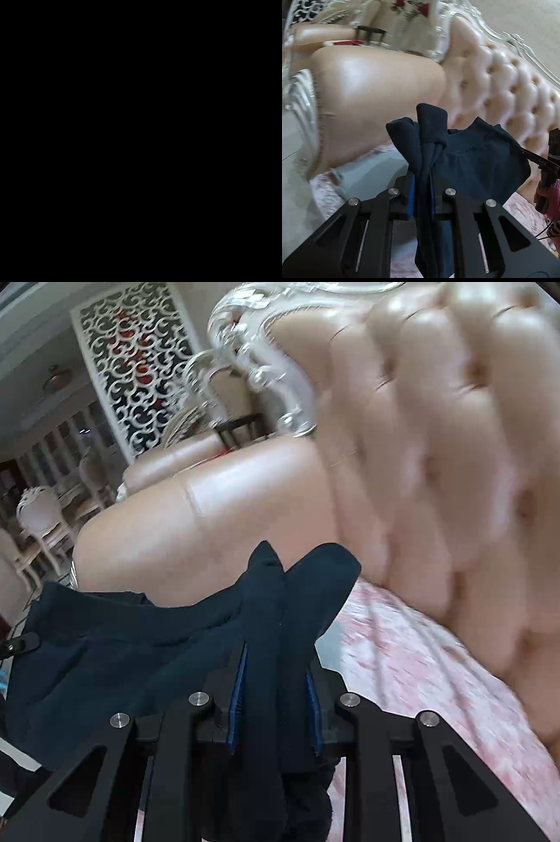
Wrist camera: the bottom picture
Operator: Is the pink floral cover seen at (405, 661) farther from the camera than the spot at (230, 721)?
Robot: yes
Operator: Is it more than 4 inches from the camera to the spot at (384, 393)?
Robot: yes
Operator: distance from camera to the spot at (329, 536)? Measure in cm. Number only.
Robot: 43.5
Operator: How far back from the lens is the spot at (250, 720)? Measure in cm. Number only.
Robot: 8.6
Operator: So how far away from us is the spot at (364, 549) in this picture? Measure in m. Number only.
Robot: 0.410
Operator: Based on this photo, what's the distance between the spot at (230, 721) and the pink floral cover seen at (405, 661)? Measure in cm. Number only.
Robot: 26.6
